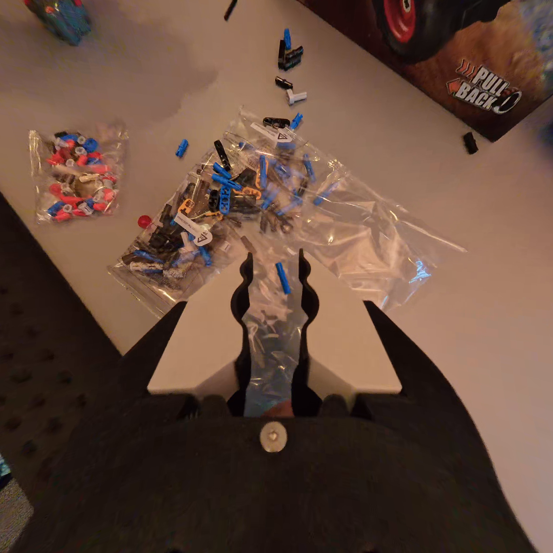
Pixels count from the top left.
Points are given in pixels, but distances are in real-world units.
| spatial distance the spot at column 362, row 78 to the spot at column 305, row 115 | 58 millimetres |
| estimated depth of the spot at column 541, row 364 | 160 millimetres |
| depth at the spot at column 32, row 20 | 233 millimetres |
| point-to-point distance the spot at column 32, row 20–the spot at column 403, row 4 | 348 millimetres |
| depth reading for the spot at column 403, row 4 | 159 millimetres |
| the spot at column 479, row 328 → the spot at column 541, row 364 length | 44 millimetres |
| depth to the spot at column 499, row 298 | 167 millimetres |
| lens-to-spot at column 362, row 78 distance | 198 millimetres |
